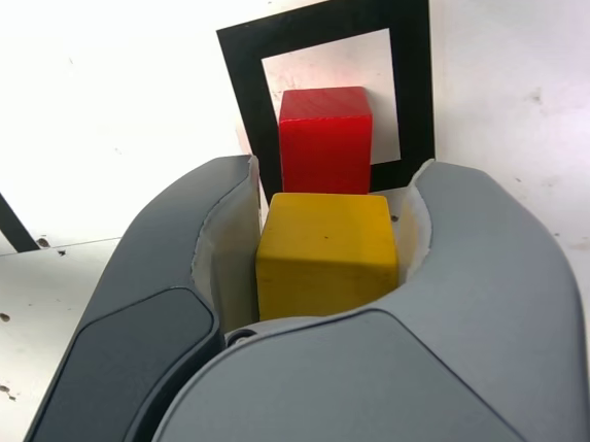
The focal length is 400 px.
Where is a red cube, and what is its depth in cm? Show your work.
Pixel: (325, 124)
Edge pixels: (280, 140), (371, 140)
Apparent size = 371 - 280 = 91 px
Physical size: about 3.9 cm
Distance from the camera = focal length * physical size / apparent size = 400 * 3.9 / 91 = 17.1 cm
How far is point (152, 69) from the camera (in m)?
0.21
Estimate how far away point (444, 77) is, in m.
0.20
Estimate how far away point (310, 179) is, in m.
0.19
